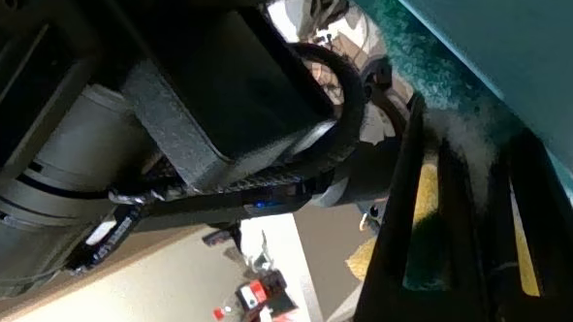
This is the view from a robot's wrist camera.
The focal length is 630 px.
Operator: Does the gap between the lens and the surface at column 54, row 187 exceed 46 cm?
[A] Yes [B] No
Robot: B
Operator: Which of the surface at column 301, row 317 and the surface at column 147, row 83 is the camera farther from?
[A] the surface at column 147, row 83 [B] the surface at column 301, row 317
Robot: B
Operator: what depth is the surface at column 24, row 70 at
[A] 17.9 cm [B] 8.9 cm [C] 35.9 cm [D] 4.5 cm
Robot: A
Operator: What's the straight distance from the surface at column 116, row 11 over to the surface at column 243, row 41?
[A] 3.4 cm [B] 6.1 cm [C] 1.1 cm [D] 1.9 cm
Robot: A
